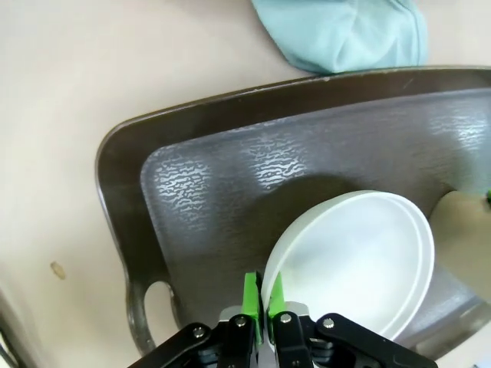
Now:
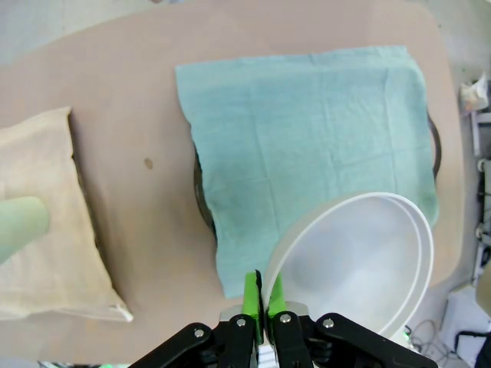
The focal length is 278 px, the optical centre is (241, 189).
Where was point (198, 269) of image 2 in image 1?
out of view
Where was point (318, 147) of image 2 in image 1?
hidden
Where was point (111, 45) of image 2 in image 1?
out of view
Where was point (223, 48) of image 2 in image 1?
[228, 16]
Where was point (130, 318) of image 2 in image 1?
out of view
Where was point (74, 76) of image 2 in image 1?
out of view
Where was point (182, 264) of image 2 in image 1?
out of view
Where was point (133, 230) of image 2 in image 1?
out of view
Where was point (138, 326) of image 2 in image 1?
out of view
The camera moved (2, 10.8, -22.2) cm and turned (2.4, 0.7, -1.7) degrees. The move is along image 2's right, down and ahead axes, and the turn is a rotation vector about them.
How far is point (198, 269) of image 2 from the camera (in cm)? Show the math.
Match in image 1: out of view, so can't triangulate
Estimated depth ≈ 42.9 cm
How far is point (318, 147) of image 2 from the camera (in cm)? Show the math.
Match in image 1: hidden, so can't triangulate
Estimated depth ≈ 41.7 cm
